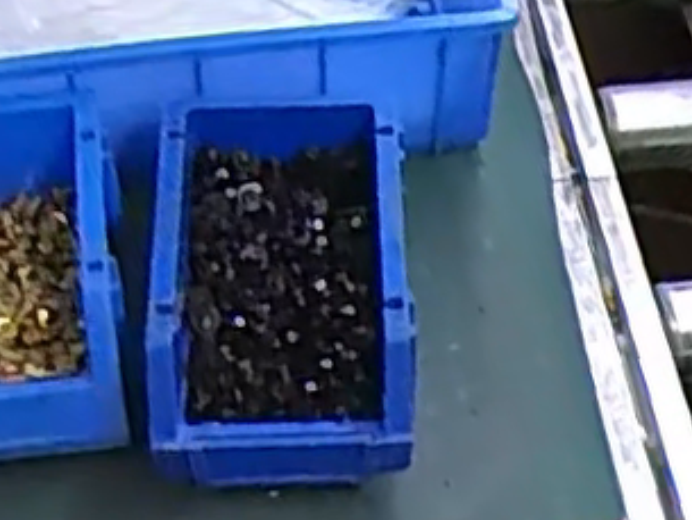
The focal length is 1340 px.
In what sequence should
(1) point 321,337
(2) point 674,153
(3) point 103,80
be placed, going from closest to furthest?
(1) point 321,337
(3) point 103,80
(2) point 674,153

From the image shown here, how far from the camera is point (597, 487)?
1.752 ft

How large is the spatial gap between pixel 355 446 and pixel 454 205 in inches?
6.30

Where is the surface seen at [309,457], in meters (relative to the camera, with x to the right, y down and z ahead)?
(-0.014, 0.076, 0.513)

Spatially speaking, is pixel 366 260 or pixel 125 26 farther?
pixel 125 26

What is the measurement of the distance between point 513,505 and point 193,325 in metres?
0.14

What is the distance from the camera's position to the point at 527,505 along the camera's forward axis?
1.737 feet

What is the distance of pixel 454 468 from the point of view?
1.766ft

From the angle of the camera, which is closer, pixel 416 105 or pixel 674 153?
pixel 416 105

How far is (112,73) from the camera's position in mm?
579

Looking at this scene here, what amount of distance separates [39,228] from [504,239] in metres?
0.21

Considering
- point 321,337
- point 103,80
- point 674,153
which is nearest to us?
point 321,337

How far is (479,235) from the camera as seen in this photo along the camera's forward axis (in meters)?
0.62

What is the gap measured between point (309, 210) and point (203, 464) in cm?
12.5

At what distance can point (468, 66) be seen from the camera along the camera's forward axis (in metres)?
0.63

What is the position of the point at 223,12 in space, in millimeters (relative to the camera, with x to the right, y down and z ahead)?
(-56, -112, 616)

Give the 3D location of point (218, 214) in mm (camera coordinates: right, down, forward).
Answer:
(-54, -19, 570)

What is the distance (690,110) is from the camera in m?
0.75

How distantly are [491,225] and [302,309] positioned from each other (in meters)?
0.12

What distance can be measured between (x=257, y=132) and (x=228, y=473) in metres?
0.15

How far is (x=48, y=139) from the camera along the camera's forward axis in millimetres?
587

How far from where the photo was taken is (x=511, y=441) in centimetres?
55.2
